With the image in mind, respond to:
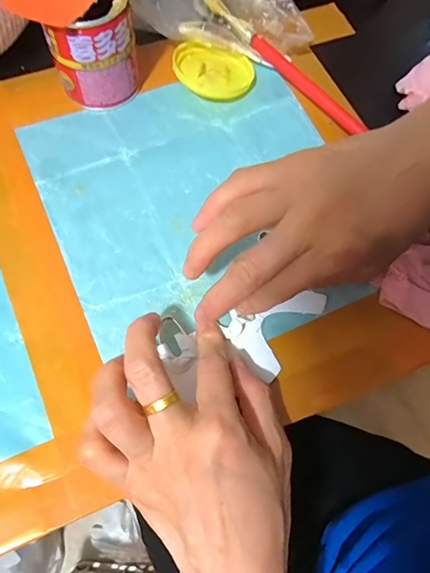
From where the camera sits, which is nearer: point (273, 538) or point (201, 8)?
point (273, 538)

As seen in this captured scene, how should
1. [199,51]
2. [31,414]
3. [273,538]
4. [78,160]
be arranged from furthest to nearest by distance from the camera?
1. [199,51]
2. [78,160]
3. [31,414]
4. [273,538]

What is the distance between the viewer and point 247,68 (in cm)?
36.3

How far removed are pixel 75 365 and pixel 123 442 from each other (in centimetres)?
8.7

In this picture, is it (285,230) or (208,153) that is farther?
(208,153)

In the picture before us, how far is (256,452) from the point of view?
199 millimetres

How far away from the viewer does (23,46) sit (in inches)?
14.27

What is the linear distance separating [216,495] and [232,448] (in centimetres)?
2.5

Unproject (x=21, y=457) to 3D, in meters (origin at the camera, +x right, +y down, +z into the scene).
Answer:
(-0.114, 0.101, 0.227)

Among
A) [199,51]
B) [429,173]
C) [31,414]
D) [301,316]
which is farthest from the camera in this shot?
[199,51]

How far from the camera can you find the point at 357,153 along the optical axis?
0.737 ft

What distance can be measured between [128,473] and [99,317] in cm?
10.9

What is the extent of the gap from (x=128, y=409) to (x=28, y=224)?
0.566ft

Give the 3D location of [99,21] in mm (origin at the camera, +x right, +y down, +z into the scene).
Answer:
(-78, -175, 283)

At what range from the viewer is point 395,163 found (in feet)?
0.71

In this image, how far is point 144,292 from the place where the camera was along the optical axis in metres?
0.28

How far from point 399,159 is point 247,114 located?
16.3cm

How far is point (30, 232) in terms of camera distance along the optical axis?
0.949 feet

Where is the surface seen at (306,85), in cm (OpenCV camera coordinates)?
(7.4, -16.1, 34.8)

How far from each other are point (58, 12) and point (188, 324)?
22.3cm

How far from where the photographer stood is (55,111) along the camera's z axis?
336 millimetres

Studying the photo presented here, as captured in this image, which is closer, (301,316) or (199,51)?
(301,316)

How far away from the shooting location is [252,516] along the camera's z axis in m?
0.19
